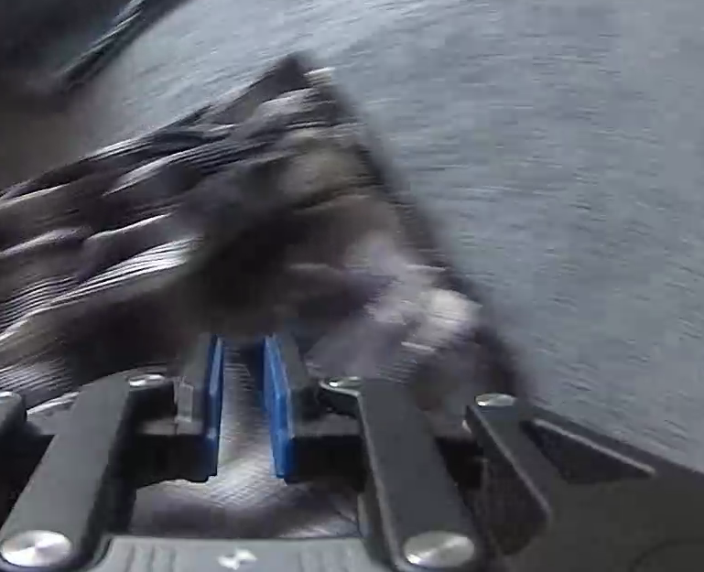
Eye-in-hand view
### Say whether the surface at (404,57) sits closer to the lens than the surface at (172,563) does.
no

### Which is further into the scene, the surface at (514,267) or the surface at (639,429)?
the surface at (514,267)

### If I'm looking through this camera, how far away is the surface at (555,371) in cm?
about 20.8 cm

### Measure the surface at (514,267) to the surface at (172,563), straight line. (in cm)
about 19.3 cm

